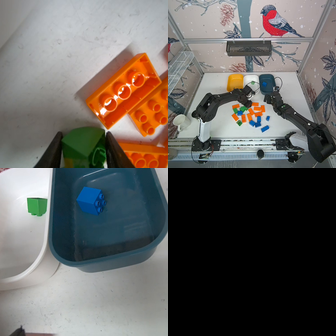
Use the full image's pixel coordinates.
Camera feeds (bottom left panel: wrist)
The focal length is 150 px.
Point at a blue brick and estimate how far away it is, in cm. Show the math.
Position in the image: (90, 200)
Opposite edges: (77, 197), (105, 204)
Size in pixels = √((105 − 77)² + (204 − 197)²) = 29 px
True size ≈ 5.3 cm
Depth = focal length × true size ÷ size in pixels = 150 × 5.3 ÷ 29 = 27.4 cm
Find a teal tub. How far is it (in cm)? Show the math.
Position in the image: (160, 195)
Opposite edges: (49, 223), (160, 184)
Size in pixels = √((160 − 49)² + (223 − 184)²) = 118 px
True size ≈ 16.5 cm
Depth = focal length × true size ÷ size in pixels = 150 × 16.5 ÷ 118 = 21.0 cm
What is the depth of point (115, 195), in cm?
29.6
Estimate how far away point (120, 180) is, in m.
0.309
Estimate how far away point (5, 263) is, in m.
0.298
